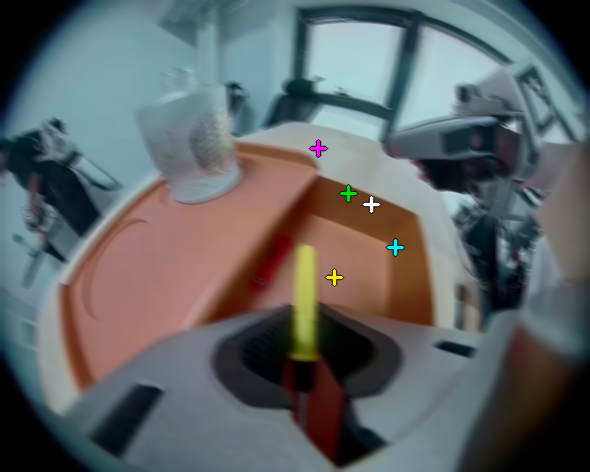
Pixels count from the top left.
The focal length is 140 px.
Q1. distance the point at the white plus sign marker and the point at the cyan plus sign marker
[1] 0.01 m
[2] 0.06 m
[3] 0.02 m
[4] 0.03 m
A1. [2]

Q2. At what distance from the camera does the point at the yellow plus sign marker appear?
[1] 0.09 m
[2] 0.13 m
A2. [2]

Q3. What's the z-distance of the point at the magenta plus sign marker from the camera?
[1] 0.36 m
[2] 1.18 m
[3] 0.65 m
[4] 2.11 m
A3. [1]

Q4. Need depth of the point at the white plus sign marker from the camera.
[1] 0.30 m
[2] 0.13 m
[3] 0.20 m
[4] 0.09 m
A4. [2]

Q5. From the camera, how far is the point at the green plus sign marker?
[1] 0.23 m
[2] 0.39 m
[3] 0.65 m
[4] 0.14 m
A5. [4]

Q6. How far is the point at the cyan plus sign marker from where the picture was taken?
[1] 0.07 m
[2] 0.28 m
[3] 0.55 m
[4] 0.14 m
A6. [4]

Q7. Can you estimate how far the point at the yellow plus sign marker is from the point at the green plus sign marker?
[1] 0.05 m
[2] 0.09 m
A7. [2]

